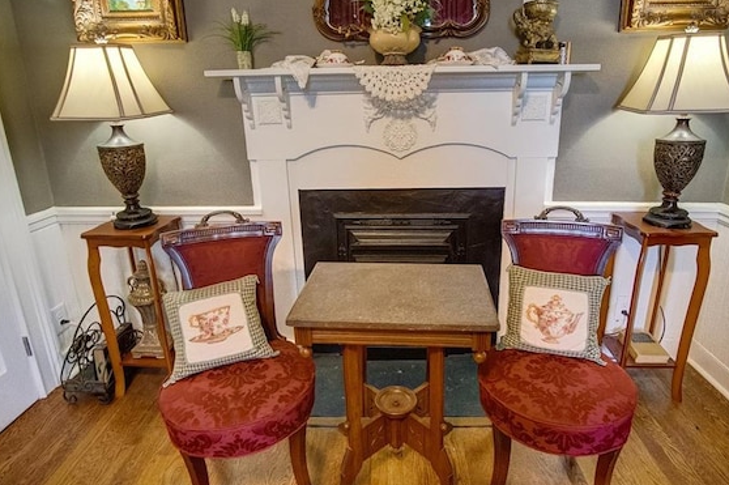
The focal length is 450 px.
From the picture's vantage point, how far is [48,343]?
2261 mm

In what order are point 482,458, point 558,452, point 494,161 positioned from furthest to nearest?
point 494,161, point 482,458, point 558,452

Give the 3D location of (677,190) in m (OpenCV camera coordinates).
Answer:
(1.32, -0.22, 1.85)

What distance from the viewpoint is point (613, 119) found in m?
2.03

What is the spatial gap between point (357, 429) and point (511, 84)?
155 centimetres

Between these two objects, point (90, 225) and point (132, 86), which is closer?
point (132, 86)

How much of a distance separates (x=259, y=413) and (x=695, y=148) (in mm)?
1897

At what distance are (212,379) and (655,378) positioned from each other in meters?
2.06

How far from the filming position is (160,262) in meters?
2.42

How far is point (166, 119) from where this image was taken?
7.16 feet

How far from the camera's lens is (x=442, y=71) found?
1.82 metres

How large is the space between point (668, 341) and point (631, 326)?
0.59 meters

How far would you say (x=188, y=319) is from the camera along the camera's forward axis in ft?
5.09

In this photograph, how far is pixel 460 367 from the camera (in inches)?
91.9

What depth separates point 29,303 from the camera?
216 centimetres

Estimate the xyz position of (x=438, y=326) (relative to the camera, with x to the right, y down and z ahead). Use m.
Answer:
(0.21, 0.24, 1.30)

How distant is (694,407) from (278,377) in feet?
6.08

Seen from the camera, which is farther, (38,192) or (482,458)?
(38,192)

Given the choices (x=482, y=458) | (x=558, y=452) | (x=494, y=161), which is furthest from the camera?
(x=494, y=161)

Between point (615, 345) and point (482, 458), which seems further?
point (615, 345)

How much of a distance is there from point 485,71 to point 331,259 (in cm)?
115

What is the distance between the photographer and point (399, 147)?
2.10m

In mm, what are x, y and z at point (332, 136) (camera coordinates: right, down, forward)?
(-150, -500, 2115)
